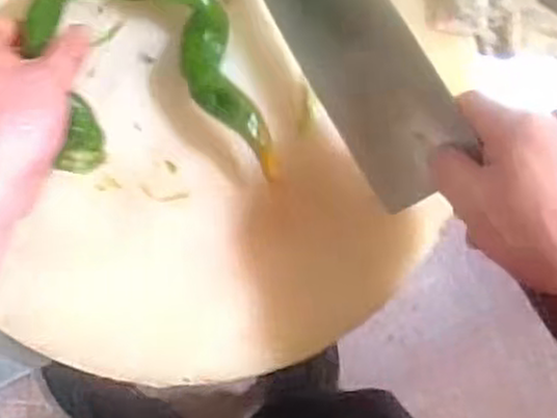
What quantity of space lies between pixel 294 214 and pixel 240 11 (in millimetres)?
150

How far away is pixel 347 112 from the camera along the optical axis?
0.534 metres

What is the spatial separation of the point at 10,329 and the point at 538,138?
1.114 feet

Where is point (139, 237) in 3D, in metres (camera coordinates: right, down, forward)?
(-0.097, 0.019, 0.533)

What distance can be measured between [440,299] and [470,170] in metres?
1.037

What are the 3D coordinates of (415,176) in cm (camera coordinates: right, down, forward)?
(8.4, -2.2, 50.2)

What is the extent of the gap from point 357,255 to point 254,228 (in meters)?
0.073

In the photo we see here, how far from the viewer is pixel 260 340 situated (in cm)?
53.4

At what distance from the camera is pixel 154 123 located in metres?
0.538

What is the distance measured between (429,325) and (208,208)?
96.6cm

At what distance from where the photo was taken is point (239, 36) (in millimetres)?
548

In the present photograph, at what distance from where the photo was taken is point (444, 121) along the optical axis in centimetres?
46.0

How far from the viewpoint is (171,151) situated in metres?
0.537

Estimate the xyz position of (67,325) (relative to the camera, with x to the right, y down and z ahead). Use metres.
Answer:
(-0.142, 0.077, 0.515)

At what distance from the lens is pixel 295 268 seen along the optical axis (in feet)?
1.774

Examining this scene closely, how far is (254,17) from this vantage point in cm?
54.7

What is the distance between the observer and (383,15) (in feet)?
1.523

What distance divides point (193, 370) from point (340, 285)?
0.373ft
